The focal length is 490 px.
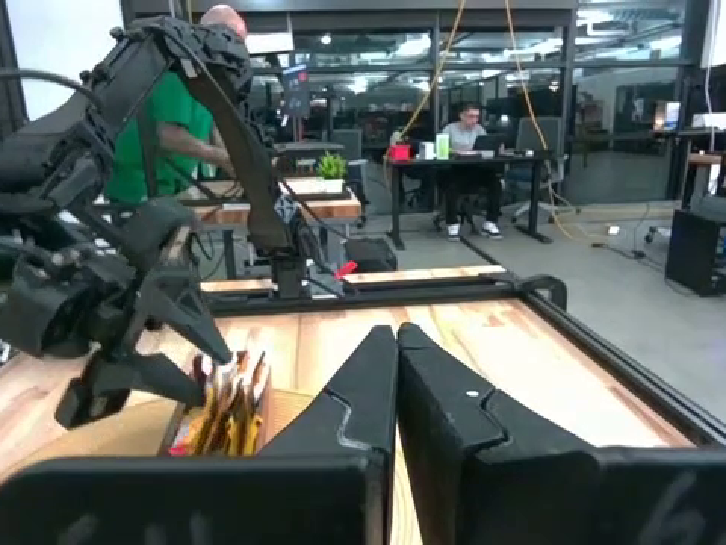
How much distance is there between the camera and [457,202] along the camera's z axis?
4.83 m

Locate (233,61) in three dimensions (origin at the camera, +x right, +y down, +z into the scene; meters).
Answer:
(-0.146, -0.238, 0.547)

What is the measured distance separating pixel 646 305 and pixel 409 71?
125.72 inches

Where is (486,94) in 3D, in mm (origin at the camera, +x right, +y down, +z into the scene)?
(1260, -1823, 5023)

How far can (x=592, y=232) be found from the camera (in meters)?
4.70

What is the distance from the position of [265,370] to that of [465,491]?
39.3cm

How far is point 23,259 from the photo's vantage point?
1.055 ft

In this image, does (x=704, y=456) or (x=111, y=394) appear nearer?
(x=704, y=456)

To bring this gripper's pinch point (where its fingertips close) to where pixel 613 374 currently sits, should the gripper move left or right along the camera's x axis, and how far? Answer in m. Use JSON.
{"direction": "right", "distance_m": 0.269}

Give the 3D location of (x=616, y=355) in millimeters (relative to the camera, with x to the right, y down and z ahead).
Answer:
(290, 94, 565)

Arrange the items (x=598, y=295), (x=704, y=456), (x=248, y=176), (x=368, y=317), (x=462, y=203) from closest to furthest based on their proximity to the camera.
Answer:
(x=704, y=456)
(x=248, y=176)
(x=368, y=317)
(x=598, y=295)
(x=462, y=203)

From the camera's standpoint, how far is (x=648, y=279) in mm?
3542

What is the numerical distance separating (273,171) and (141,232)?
338 mm

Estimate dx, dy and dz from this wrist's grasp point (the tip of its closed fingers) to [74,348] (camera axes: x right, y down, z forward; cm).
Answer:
(-21.5, 3.7, 23.7)

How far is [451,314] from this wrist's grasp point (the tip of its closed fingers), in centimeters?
64.6

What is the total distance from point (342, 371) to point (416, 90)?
5.27 metres

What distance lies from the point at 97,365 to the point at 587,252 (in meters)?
4.45

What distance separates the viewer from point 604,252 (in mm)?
4241

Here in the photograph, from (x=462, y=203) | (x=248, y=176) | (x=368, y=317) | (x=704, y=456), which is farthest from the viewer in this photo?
(x=462, y=203)

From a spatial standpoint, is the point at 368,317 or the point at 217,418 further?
the point at 368,317

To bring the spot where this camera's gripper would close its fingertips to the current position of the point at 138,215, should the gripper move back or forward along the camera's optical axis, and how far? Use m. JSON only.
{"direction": "forward", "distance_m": 0.224}

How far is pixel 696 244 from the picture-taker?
3.23 metres

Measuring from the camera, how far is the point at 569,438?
0.200ft

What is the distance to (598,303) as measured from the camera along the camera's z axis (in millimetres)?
3115

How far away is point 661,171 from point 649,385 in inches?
221.59

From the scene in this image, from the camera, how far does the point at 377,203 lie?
5.06 meters

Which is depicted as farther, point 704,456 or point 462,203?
point 462,203
